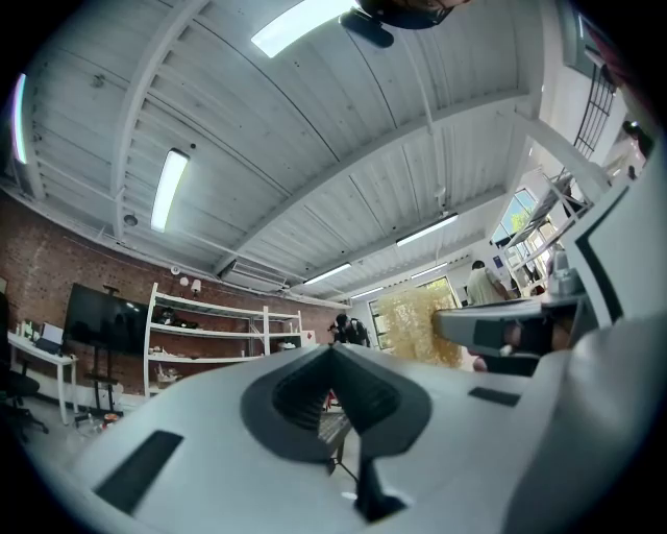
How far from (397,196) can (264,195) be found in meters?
1.895

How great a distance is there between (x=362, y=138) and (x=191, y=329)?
3251 millimetres

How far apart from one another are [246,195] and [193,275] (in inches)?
81.29

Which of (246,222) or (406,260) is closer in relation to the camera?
(246,222)

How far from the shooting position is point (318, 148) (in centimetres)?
140.4

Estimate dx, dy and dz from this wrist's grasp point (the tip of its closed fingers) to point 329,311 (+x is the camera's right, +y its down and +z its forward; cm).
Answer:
(-3.8, 171.5, 595.7)

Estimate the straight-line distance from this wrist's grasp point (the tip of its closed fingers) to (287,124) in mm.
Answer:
1753

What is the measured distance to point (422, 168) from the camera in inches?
67.99

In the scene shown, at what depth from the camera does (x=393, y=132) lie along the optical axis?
1245mm

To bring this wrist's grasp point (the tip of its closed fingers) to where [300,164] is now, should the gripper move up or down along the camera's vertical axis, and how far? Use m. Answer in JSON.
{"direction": "up", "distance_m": 1.179}

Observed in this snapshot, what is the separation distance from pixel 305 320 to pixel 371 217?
367.5 centimetres

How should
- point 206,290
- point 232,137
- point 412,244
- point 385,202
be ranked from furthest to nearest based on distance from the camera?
point 412,244 → point 206,290 → point 385,202 → point 232,137

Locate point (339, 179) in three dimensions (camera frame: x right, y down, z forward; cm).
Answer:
(9.3, -94.0, 156.8)

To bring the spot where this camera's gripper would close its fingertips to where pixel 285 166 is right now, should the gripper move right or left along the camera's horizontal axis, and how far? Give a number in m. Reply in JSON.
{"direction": "left", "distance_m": 0.508}

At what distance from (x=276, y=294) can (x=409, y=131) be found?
13.815 feet

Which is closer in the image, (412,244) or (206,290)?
(206,290)

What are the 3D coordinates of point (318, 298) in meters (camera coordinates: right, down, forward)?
(-0.453, 1.191, 5.725)

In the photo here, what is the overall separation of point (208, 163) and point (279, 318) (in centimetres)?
339.7

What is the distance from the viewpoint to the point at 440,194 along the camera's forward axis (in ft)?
5.809

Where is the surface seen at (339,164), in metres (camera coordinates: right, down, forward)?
(0.095, -1.126, 1.542)

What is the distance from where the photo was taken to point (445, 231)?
10.431 feet

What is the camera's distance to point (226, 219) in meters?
1.978

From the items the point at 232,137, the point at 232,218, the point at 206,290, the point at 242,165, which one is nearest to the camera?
the point at 232,137

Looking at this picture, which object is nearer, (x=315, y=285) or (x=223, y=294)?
(x=223, y=294)

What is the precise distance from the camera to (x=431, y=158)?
5.174 ft

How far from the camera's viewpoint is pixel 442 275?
5.387 meters

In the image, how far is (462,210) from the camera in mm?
2355
